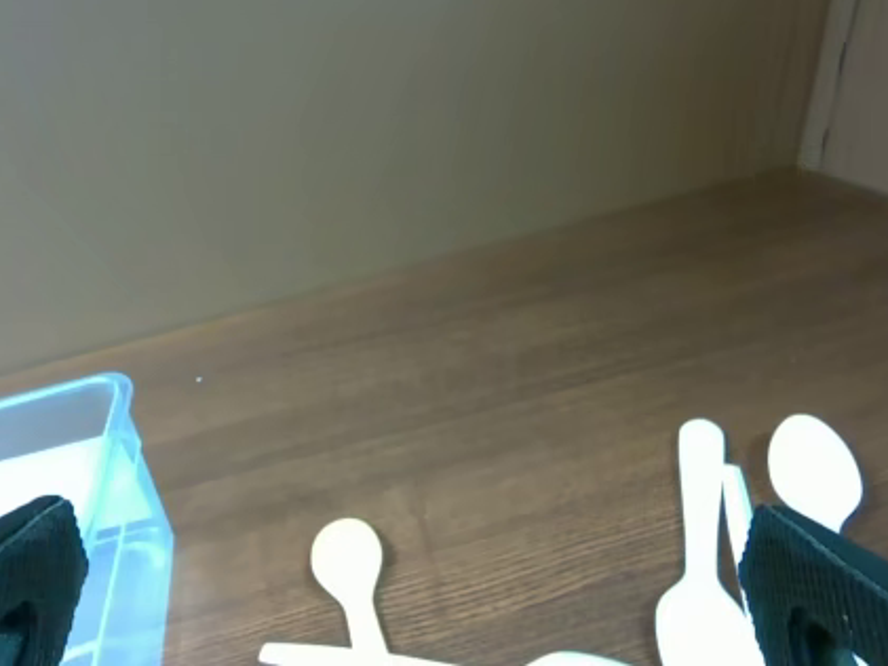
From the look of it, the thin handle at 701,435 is 14.4 inches from the camera.
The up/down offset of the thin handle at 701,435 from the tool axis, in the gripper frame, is 6.1 inches down.
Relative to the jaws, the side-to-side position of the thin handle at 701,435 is 6.1 inches right.
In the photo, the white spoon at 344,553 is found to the left of the gripper.
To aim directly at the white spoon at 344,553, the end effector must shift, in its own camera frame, down.
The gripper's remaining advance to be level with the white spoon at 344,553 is 7.1 inches.
